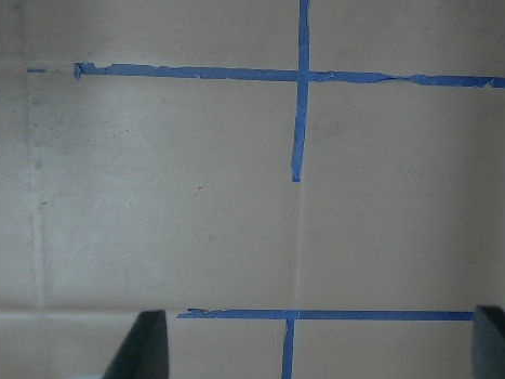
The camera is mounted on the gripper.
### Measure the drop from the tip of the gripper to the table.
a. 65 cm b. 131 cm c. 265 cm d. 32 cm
d. 32 cm

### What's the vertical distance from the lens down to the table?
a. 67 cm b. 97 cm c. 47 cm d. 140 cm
c. 47 cm

